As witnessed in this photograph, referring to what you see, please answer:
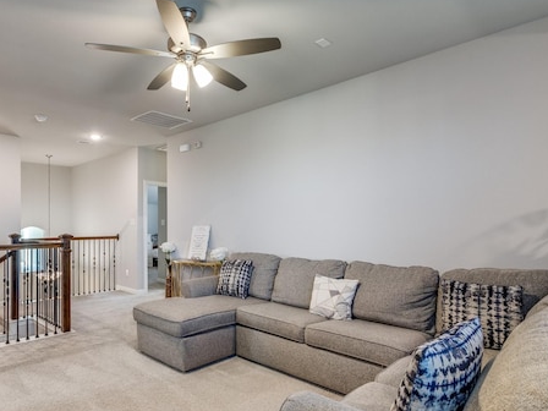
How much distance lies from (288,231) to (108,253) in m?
4.38

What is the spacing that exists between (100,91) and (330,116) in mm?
2466

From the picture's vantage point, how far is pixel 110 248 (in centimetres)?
683

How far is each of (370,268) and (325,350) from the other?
90 centimetres

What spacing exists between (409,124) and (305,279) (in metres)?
1.71

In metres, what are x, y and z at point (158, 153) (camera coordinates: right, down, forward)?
(-2.27, -1.01, 6.89)

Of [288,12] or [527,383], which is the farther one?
[288,12]

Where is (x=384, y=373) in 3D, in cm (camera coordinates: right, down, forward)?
(60, 94, 205)

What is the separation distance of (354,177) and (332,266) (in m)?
0.92

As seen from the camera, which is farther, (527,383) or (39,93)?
(39,93)

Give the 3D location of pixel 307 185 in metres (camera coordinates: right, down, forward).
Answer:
(0.35, -0.22, 4.11)

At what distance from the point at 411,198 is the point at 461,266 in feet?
2.27

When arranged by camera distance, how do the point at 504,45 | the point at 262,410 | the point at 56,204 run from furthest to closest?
the point at 56,204
the point at 504,45
the point at 262,410

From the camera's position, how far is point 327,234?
12.9 feet

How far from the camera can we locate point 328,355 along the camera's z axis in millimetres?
2760

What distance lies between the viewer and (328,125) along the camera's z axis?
398cm

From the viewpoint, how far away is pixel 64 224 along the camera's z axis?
8.18 m

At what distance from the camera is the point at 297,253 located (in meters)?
4.15

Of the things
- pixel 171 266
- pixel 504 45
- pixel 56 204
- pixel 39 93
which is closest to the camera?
pixel 504 45

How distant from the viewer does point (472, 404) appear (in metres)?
1.13

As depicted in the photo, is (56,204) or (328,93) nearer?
(328,93)

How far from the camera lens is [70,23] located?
2.54 meters

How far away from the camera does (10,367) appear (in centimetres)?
291
